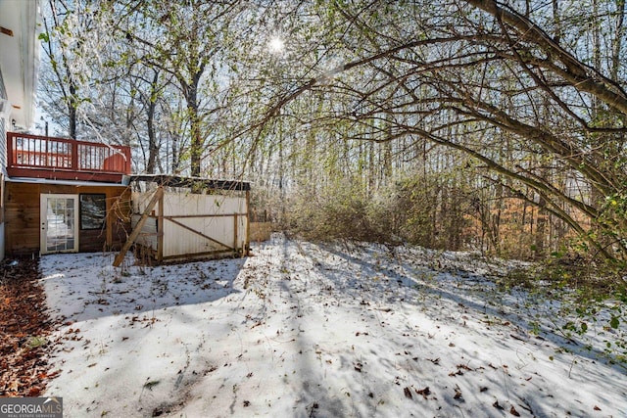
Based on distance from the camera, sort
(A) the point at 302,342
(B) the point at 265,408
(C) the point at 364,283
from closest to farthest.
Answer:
(B) the point at 265,408 → (A) the point at 302,342 → (C) the point at 364,283

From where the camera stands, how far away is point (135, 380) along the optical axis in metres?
2.78

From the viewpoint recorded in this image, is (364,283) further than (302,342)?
Yes

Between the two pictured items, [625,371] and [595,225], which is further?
[625,371]

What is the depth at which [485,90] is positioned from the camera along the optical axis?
3695 mm

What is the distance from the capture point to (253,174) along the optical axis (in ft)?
12.7

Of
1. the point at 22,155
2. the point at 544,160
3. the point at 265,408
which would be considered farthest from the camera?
the point at 22,155

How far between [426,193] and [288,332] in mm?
3895

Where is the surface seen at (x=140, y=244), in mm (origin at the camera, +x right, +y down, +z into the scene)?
(-5106, 1041, 8570)

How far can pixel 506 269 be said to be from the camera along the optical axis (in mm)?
5922

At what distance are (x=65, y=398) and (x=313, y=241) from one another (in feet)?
28.9

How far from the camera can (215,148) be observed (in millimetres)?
3004

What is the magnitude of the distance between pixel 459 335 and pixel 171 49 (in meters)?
4.69

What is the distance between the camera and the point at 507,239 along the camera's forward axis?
6863mm

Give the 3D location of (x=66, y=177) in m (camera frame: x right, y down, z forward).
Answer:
(-6.88, -0.87, 8.07)

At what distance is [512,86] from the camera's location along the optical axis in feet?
11.9

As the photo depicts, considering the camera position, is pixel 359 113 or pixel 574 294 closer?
pixel 574 294

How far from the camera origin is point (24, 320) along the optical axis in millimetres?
3922

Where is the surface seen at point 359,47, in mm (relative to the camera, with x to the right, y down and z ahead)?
(490, -1739, 3123)

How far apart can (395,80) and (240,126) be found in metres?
1.65

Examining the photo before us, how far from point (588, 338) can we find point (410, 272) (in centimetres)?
364

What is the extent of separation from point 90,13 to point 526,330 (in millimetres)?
5936

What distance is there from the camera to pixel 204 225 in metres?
8.37
